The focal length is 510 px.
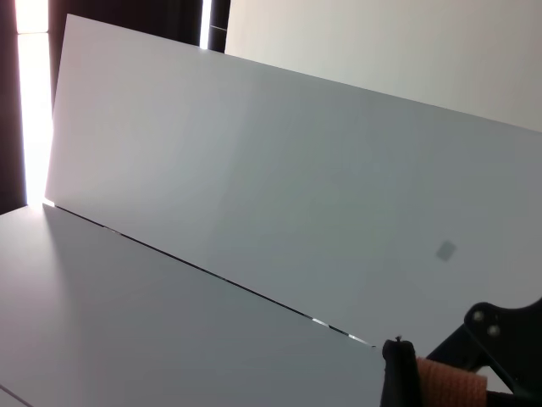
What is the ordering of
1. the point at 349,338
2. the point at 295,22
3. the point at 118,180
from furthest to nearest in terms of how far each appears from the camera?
the point at 295,22
the point at 118,180
the point at 349,338

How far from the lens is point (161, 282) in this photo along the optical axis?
2.840 feet

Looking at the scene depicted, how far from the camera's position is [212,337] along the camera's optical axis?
2.491 feet

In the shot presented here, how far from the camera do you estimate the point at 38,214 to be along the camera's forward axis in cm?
100.5

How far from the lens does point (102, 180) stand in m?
0.978

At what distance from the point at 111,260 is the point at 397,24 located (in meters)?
1.426

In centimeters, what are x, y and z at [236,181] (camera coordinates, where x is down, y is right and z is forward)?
(-4.0, -4.8, 85.4)

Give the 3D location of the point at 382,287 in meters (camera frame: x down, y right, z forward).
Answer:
(0.125, 0.178, 0.786)

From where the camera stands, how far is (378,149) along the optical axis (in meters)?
0.742

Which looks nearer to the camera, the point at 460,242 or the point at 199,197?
the point at 460,242

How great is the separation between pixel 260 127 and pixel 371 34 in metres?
1.276

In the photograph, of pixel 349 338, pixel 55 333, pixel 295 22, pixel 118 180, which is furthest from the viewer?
pixel 295 22

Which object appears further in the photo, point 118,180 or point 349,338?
point 118,180

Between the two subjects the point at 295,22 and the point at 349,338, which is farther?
the point at 295,22

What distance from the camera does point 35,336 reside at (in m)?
0.696

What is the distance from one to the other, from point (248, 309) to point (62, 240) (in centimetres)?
36.7

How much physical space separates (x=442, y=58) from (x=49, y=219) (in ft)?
4.687

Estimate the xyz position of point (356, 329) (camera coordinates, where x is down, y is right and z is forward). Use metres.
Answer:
(0.196, 0.145, 0.818)

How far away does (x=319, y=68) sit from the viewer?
2036 mm

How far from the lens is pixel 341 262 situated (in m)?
0.805

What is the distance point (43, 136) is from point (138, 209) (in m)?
1.727

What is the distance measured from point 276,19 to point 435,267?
1.575 meters

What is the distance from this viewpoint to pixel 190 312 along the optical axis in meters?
0.804
